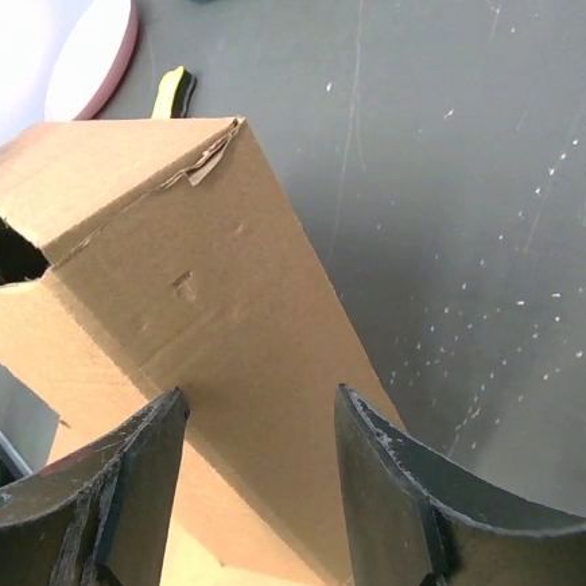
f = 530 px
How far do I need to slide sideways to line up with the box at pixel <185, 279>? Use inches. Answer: Left: 0.8in
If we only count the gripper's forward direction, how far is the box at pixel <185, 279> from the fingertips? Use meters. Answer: Roughly 0.027m
